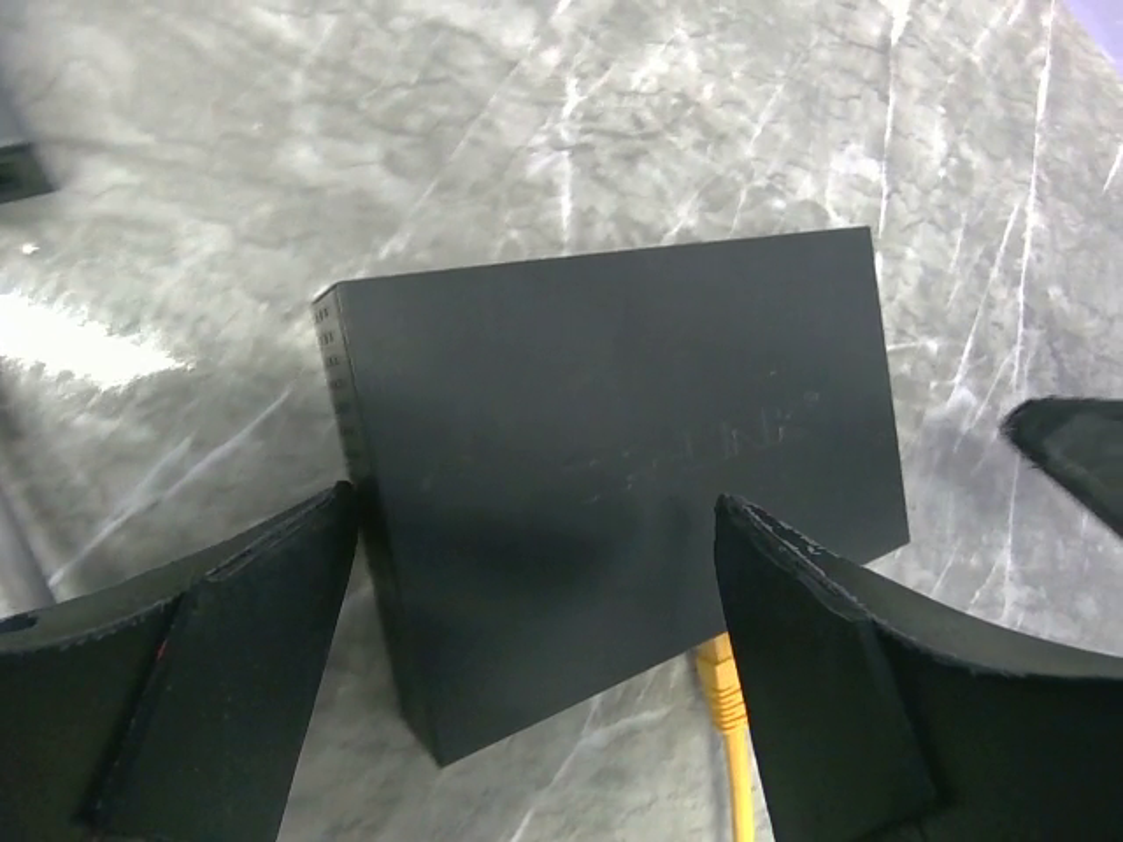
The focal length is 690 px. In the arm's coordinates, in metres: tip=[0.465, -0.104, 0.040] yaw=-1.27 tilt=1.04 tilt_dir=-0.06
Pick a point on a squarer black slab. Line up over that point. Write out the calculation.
Squarer black slab: pixel (551, 420)
Going straight down, the gripper lands at: (531, 507)
Offset right in the image ≈ 0.003 m
Offset up in the image ≈ 0.019 m
Image right, in the arm's axes = (cos(yaw), sin(yaw)) = (cos(-1.27), sin(-1.27)) = (0.296, -0.955)
Image up, in the arm's axes = (-sin(yaw), cos(yaw)) = (0.955, 0.296)
Move = offset right · image right + offset up · image up = 0.003 · (0.296, -0.955) + 0.019 · (0.955, 0.296) = (0.019, 0.003) m
Target = tip + move = (0.465, -0.104) + (0.019, 0.003) = (0.484, -0.101) m
Distance to move = √(0.019² + 0.003²) = 0.019 m
Lined up before the move (within 0.02 m)? 0.019 < 0.02, so yes
